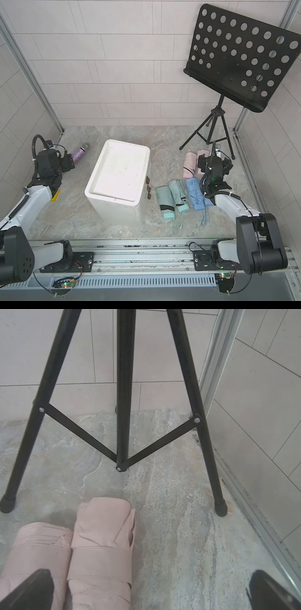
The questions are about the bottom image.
gripper has to go left to reach the pink umbrellas at pixel (100, 561)?

Yes.

In the direction the gripper is pointing, how far off is the pink umbrellas at pixel (100, 561)?

9.1 cm.

